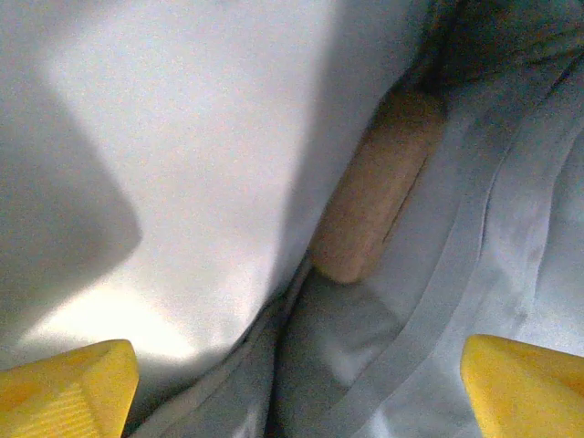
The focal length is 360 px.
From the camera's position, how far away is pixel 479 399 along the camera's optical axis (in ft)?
0.283

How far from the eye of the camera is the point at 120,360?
8.7 cm

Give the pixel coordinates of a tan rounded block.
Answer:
(373, 192)

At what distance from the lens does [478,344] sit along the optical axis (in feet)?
0.282

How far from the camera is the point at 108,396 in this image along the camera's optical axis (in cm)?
8.1

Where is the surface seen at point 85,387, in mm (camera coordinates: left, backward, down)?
(43, -72, 35)

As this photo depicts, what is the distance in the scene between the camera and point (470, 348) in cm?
9.0

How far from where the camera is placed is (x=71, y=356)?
81 mm

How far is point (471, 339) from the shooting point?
0.090 m

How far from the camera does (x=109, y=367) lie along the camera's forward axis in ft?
0.266
